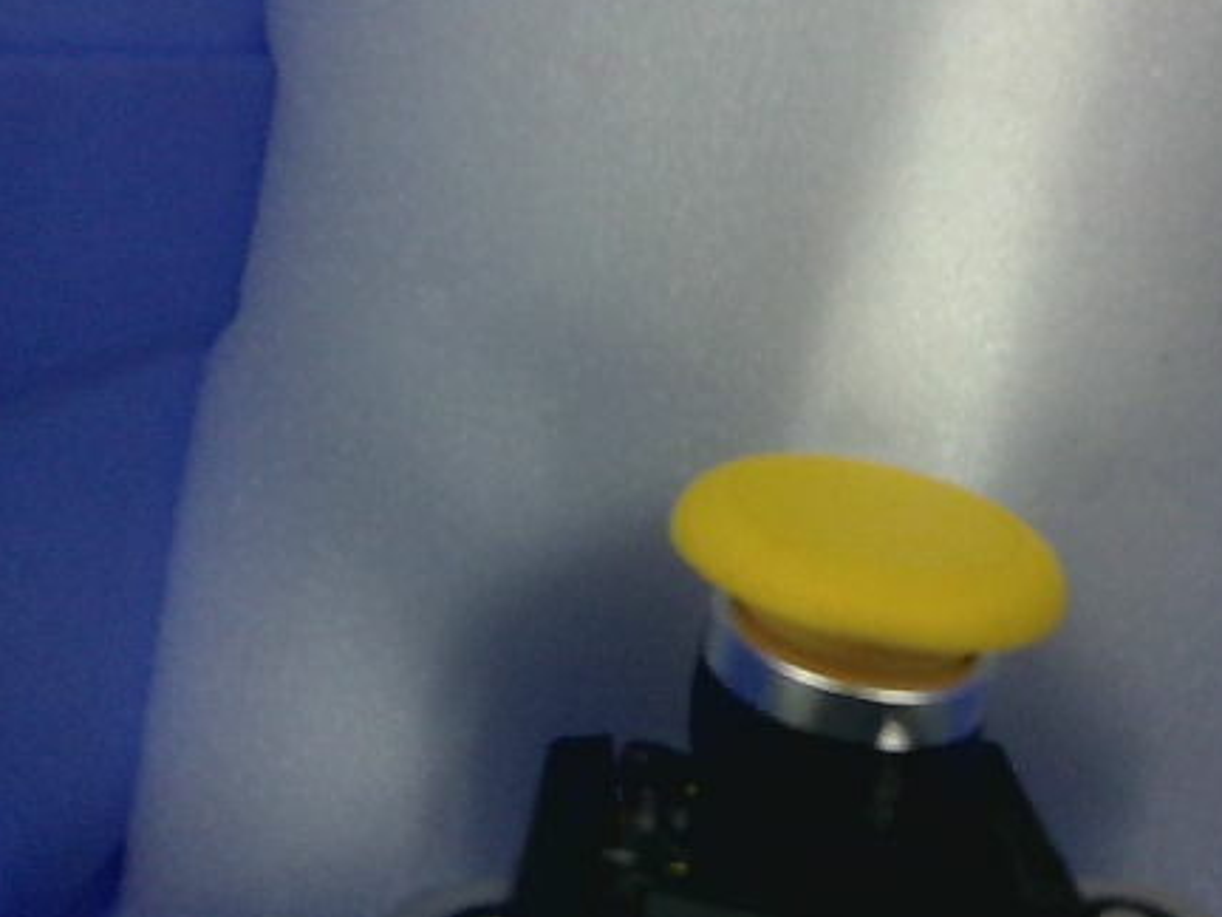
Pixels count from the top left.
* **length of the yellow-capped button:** 4 cm
